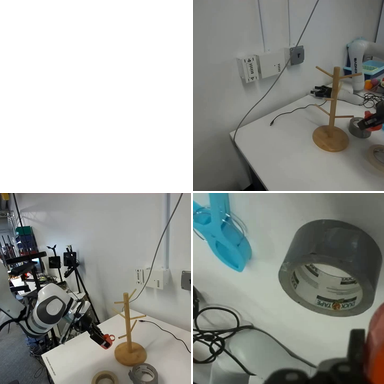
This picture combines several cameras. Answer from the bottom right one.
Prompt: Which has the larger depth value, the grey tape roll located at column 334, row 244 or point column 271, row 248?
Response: Point column 271, row 248 lies farther out.

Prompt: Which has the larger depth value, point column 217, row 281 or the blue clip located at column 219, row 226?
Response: Point column 217, row 281 lies farther out.

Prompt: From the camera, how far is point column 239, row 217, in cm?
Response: I'd say 37.6 centimeters.

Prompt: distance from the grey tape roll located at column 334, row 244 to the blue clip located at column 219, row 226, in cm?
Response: Somewhere around 12.5 centimeters.

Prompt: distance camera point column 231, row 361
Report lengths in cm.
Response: 55.5 centimeters.

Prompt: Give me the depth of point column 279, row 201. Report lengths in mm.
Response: Estimated at 341 millimeters.

